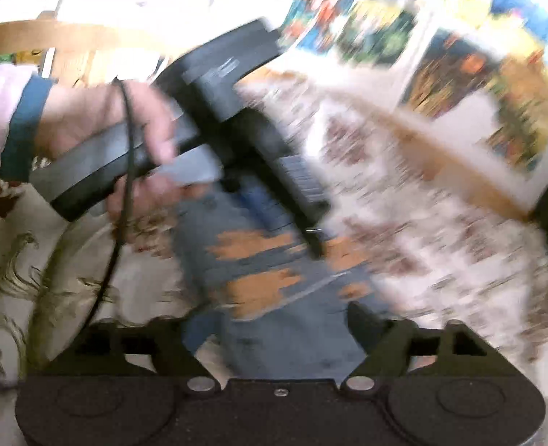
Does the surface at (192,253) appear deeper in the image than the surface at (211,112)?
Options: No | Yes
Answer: Yes
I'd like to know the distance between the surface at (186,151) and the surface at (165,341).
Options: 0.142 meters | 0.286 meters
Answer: 0.142 meters
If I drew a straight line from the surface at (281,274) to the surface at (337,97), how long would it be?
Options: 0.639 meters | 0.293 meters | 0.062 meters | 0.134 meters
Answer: 0.639 meters
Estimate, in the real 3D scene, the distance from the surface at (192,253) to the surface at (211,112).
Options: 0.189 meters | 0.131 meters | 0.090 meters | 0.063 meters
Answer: 0.131 meters
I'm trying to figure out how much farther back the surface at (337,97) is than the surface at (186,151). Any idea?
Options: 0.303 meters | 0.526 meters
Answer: 0.526 meters
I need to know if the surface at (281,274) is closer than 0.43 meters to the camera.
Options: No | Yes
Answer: Yes
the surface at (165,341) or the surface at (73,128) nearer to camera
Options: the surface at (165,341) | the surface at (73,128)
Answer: the surface at (165,341)
